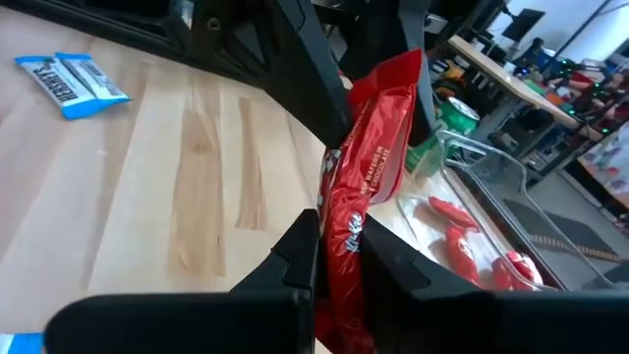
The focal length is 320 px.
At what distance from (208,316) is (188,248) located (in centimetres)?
23.3

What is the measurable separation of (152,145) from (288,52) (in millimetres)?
254

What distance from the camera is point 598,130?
307.9 centimetres

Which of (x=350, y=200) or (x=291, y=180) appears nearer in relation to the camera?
(x=350, y=200)

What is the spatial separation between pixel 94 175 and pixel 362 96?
0.248 meters

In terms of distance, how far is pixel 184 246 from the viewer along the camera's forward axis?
0.812ft

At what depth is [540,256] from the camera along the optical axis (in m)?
0.473

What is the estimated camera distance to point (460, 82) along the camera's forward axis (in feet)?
10.803

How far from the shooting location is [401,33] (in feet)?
0.427

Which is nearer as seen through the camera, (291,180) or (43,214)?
(43,214)

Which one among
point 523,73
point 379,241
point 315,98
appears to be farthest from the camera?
point 523,73

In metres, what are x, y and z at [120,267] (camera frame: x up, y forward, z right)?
(-0.062, 0.214, -0.130)

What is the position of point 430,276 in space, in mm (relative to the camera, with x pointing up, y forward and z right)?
(-21, 65, 24)

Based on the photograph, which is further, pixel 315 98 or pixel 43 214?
pixel 43 214

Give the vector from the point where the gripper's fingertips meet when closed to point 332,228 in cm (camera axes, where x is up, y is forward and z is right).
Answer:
(0.4, -2.4, -0.6)

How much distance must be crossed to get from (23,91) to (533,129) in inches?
141.55

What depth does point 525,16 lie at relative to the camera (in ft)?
11.742

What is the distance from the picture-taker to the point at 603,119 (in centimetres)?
303.5

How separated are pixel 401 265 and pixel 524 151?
3592 millimetres

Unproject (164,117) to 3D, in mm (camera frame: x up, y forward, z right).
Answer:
(63, 351, -163)

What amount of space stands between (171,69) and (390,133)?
42.1 cm

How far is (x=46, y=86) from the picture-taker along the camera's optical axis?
298 mm

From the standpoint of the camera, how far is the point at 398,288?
0.210ft

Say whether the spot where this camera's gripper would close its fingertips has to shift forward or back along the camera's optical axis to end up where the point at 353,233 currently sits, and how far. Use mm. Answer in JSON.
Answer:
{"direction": "back", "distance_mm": 23}

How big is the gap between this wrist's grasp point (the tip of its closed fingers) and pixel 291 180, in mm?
262

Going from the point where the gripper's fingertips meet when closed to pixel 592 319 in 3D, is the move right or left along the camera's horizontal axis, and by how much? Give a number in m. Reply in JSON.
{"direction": "right", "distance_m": 0.021}

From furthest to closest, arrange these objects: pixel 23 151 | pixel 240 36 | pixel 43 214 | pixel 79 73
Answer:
1. pixel 79 73
2. pixel 23 151
3. pixel 43 214
4. pixel 240 36
